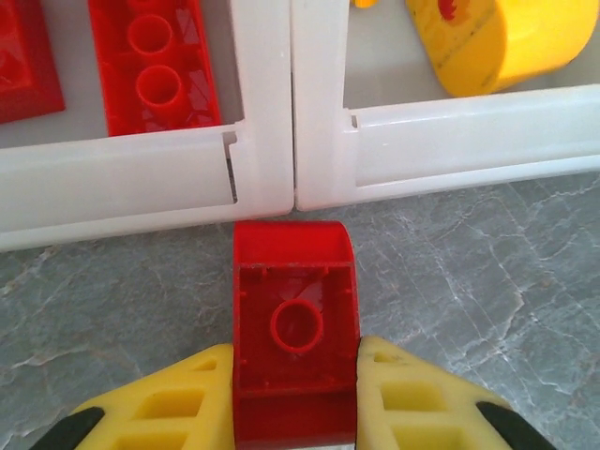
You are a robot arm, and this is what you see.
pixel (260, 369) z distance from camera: 8.6 cm.
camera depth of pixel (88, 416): 6.0 cm.
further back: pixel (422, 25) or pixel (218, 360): Pixel (422, 25).
